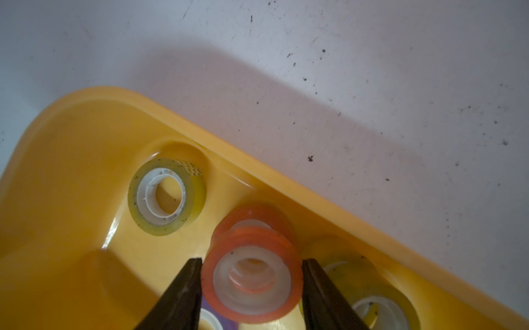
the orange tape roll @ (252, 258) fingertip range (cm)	1.1
